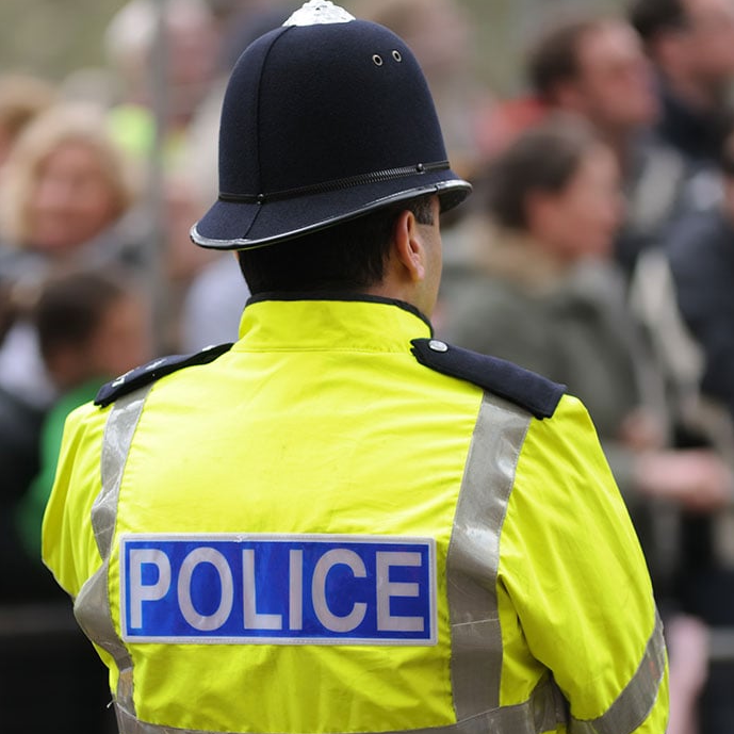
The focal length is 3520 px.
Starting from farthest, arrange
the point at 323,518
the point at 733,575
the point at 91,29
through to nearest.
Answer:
the point at 91,29 → the point at 733,575 → the point at 323,518

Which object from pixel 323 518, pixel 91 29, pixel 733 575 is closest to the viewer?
pixel 323 518

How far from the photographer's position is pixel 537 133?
28.9 ft

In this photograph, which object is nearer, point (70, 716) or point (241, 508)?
point (241, 508)

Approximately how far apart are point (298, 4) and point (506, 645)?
8.71 m

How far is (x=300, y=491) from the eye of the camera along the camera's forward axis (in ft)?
13.2

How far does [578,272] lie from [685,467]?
568mm

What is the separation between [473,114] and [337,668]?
773 cm

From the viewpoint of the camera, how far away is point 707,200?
1035 centimetres

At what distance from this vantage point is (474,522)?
393 centimetres

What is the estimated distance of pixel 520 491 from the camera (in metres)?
3.98

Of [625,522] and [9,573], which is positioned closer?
[625,522]

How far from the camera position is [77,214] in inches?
390

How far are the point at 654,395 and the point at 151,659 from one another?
4.95m

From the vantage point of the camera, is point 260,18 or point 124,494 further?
point 260,18

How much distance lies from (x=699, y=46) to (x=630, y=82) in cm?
86

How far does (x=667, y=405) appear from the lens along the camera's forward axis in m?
9.25

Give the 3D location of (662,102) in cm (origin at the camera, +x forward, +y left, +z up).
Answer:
(1099, -92, 83)

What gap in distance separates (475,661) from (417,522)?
0.59 ft

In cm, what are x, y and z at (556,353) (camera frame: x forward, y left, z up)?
(840, -45, 3)

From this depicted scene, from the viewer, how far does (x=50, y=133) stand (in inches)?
396

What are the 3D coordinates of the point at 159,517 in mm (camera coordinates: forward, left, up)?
(4131, 244, -177)

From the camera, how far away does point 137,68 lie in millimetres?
10933
